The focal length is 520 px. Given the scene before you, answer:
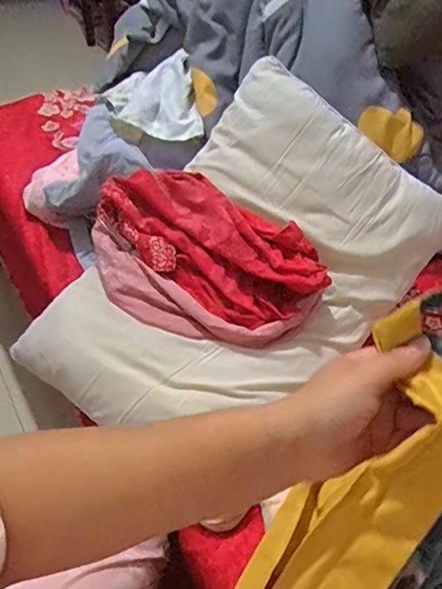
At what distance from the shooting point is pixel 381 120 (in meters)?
0.87

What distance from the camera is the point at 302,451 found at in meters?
0.34

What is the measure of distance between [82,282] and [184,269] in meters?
0.16

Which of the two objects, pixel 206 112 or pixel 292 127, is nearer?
pixel 292 127

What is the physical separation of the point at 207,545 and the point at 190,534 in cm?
2.5

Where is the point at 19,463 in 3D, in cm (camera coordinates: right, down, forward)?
(-14.0, 11.7, 36.0)

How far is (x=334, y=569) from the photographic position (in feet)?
1.11

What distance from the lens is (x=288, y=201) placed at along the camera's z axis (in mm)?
793

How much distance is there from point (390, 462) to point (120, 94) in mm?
918

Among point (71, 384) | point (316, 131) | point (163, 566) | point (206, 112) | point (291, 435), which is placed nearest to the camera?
point (291, 435)

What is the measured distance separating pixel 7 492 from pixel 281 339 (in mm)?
460

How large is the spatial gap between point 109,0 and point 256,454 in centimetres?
267.0

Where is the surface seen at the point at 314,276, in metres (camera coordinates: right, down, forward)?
(0.134, -0.026, 0.747)

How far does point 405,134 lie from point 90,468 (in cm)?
76.3

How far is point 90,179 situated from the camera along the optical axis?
3.107 feet

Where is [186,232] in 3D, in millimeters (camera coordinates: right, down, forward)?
(-49, -88, 747)

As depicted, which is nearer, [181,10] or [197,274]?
[197,274]

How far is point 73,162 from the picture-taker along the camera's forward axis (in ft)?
3.43

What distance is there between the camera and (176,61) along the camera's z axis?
3.225ft

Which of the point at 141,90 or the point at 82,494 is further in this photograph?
the point at 141,90

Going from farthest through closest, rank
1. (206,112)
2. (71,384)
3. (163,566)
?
(206,112) → (71,384) → (163,566)

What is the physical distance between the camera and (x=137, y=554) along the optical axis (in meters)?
0.61

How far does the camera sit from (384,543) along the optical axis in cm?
33.1
